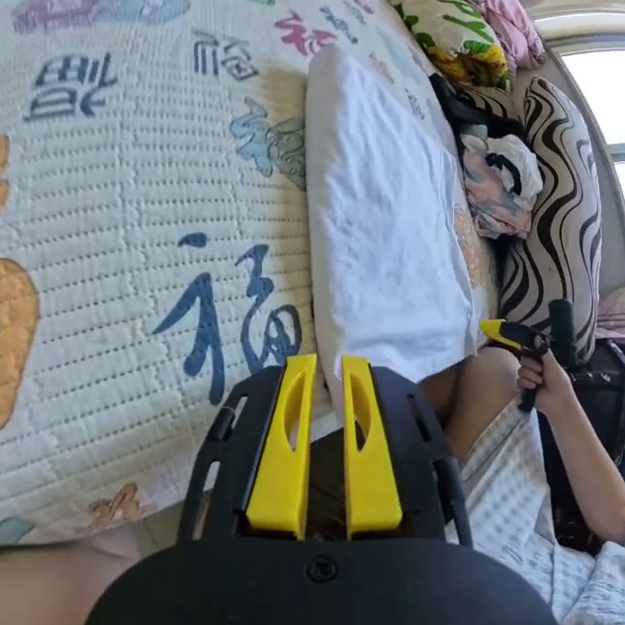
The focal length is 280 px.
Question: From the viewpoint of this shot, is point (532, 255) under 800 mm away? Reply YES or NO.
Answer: YES

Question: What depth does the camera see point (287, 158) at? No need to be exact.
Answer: Estimated at 211 mm.

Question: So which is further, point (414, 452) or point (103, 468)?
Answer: Point (103, 468), it's more distant.

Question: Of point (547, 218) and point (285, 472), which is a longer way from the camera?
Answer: Point (547, 218) sits farther back.

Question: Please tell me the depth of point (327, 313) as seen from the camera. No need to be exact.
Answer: Approximately 198 mm.

